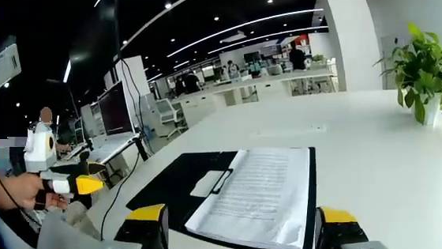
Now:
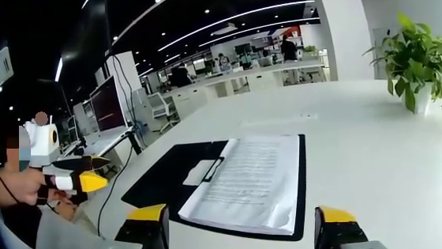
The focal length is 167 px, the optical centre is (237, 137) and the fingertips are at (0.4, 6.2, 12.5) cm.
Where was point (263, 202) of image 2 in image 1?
[272, 218]
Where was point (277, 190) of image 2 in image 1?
[287, 206]
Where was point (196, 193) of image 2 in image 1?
[204, 205]
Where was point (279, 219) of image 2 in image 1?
[288, 235]
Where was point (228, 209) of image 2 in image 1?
[236, 223]
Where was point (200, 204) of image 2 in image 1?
[207, 217]
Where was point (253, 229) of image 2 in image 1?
[262, 245]
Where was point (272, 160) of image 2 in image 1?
[282, 173]
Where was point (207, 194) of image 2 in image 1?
[215, 207]
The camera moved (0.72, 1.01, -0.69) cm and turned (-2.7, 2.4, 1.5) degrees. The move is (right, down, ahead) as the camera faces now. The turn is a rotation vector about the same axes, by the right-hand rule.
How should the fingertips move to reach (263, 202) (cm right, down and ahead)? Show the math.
Same point in image 1: (272, 218)
Lens distortion: too large to triangulate
Depth ≈ 26.8 cm
Right of the camera ≈ 4.3 cm
Down from the camera ≈ 11.2 cm
Offset = (right, down, depth) − fingertips = (4.3, 11.2, 26.8) − (0.4, 6.2, 12.5) = (3.9, 5.0, 14.3) cm
Between the fingers? no
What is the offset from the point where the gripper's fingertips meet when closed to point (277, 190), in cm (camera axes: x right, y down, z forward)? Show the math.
Same point in image 1: (287, 206)
Lens distortion: small
Corrected for the turn = (287, 206) rotated by (2.7, -2.4, -1.5) degrees = (280, 195)
Shift in y = 195 − 190 = 5 px, too small to triangulate
Depth ≈ 28.5 cm
Right of the camera ≈ 7.1 cm
Down from the camera ≈ 9.7 cm
Offset = (right, down, depth) − fingertips = (7.1, 9.7, 28.5) − (0.4, 6.2, 12.5) = (6.7, 3.5, 16.0) cm
Between the fingers? no
